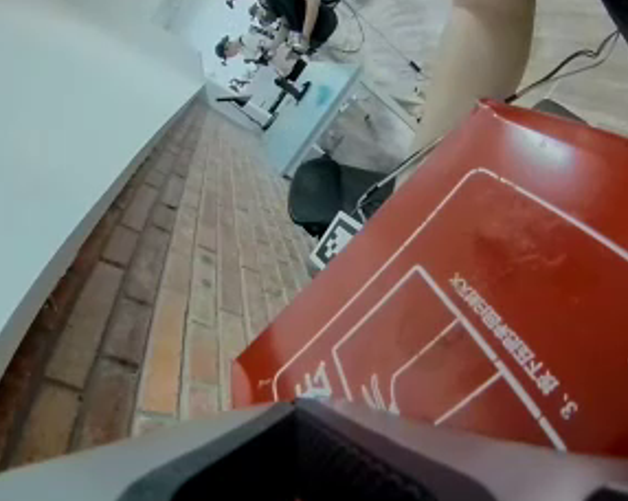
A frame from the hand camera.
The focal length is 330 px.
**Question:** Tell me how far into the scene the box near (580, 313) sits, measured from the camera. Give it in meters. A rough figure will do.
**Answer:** about 0.07 meters

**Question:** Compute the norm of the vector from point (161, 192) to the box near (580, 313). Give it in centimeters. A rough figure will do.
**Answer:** about 90 centimeters

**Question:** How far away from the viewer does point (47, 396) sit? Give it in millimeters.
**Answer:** about 268 millimeters

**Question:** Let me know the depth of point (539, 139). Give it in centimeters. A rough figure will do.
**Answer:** about 10 centimeters

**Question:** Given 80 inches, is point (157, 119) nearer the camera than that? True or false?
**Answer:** true

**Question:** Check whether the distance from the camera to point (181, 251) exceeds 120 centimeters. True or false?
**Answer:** false

